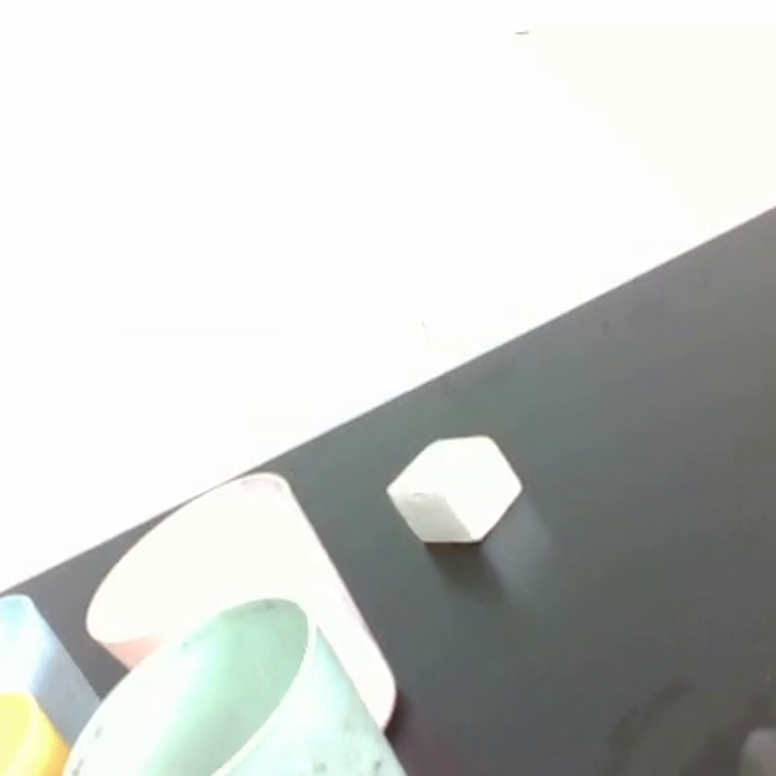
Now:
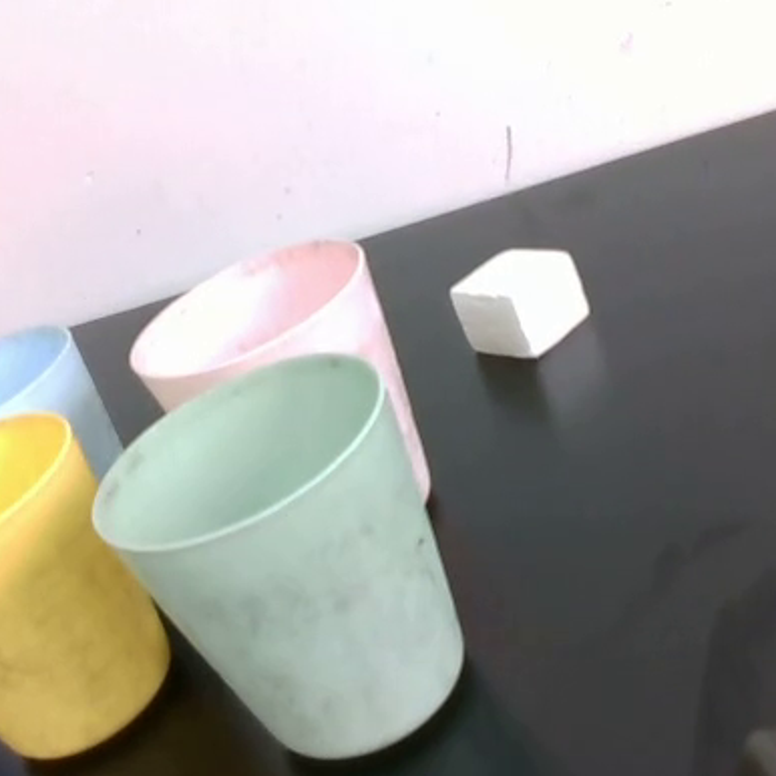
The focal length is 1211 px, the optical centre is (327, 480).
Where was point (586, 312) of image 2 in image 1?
[518, 489]
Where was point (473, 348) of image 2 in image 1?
[420, 539]
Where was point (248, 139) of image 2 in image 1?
[185, 368]
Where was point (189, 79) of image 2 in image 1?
[121, 325]
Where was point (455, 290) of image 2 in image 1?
[391, 488]
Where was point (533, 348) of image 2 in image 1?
[473, 534]
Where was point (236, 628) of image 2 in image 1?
out of view
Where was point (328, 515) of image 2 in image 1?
[278, 763]
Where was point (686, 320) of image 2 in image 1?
[608, 483]
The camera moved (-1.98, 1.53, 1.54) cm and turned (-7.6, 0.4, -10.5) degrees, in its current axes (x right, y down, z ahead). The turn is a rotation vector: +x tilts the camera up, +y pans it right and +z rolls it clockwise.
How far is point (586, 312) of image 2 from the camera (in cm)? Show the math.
Same point in image 1: (518, 489)
Lens distortion: small
Corrected for the turn = (518, 489) rotated by (7.6, -0.4, 10.5) degrees = (520, 363)
Shift in x = 520 - 586 = -66 px
Pixels from centre = 520 - 327 = 193 px
Depth = (focal length * move right - pixels from centre * move ahead) / shift = (1211 * (-1.98) - 193 * 1.54) / (-66) = (-2397.78 - 297.22) / (-66) = -2695 / (-66) = 40.8 cm
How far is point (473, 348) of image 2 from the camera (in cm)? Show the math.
Same point in image 1: (420, 539)
Lens distortion: small
Corrected for the turn = (420, 539) rotated by (7.6, -0.4, 10.5) degrees = (414, 394)
Shift in x = 414 - 473 = -59 px
Pixels from centre = 414 - 327 = 87 px
Depth = (focal length * move right - pixels from centre * move ahead) / shift = (1211 * (-1.98) - 87 * 1.54) / (-59) = (-2397.78 - 133.98) / (-59) = -2531.76 / (-59) = 42.9 cm
